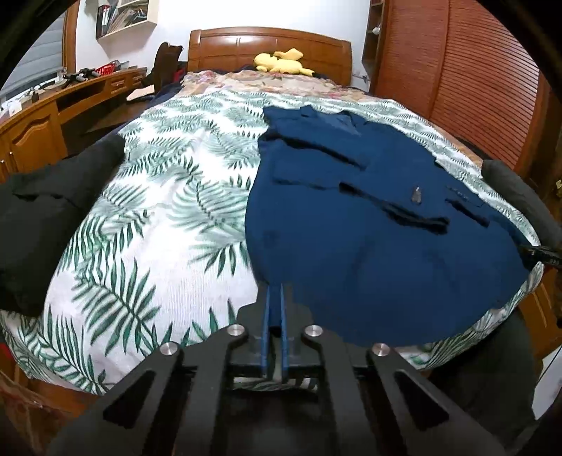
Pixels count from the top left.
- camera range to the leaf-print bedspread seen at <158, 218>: 187 millimeters
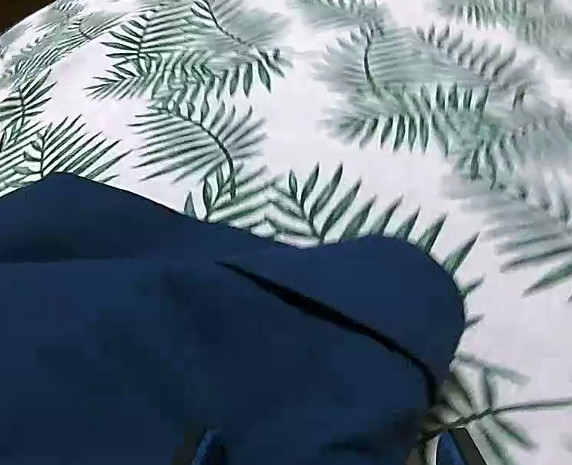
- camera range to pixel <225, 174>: 271 millimeters
